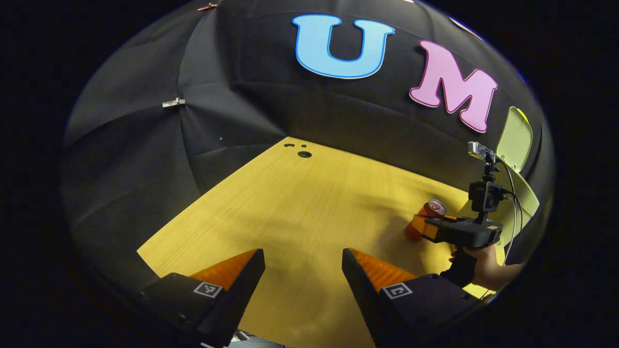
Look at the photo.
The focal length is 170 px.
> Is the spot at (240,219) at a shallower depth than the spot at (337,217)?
yes
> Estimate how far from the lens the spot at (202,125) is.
55.7 centimetres
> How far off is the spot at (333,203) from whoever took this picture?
41.1 centimetres
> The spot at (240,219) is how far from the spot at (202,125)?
51.3 centimetres
